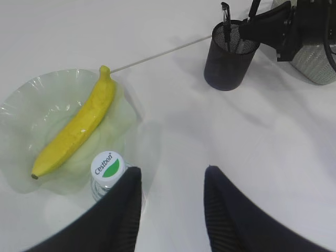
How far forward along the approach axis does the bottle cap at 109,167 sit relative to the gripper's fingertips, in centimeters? 11.1 centimeters
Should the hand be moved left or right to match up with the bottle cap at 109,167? Left
